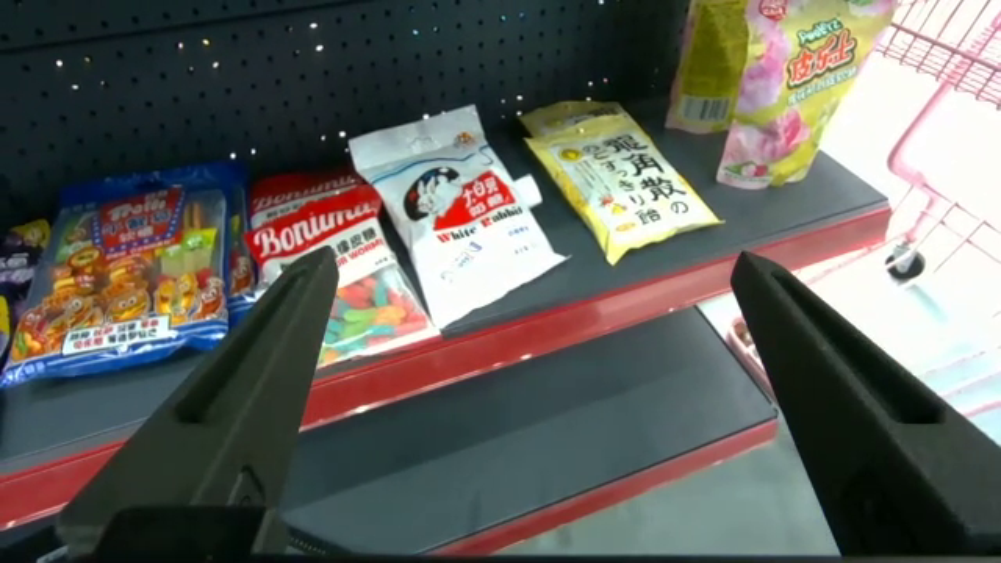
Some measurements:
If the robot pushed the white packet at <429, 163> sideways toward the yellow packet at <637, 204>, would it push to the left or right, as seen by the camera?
right
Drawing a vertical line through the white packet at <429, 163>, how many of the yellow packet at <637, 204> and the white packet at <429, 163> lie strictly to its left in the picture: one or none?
none
